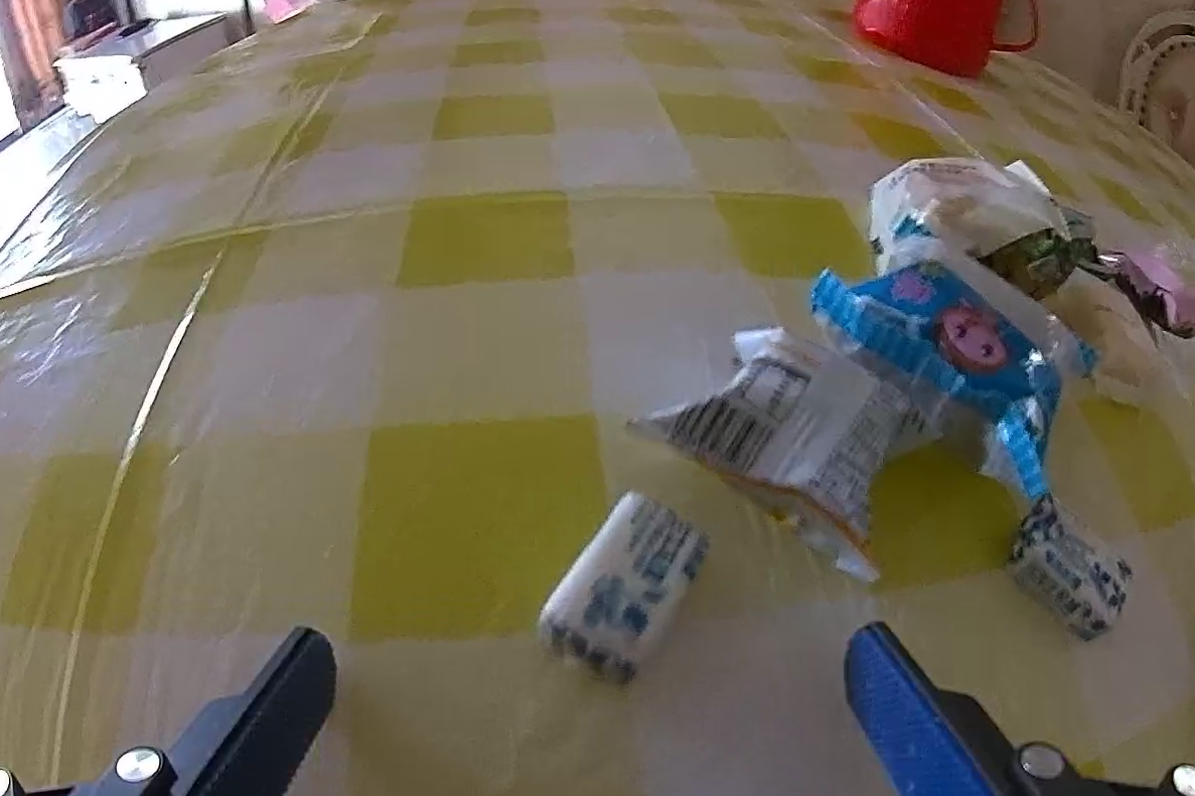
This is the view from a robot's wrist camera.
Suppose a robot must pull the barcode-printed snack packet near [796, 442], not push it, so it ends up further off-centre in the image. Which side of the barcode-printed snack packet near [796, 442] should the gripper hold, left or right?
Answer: right
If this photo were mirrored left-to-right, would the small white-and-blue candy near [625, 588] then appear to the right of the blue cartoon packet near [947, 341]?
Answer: yes
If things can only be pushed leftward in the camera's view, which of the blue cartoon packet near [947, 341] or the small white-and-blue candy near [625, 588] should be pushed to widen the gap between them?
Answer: the small white-and-blue candy
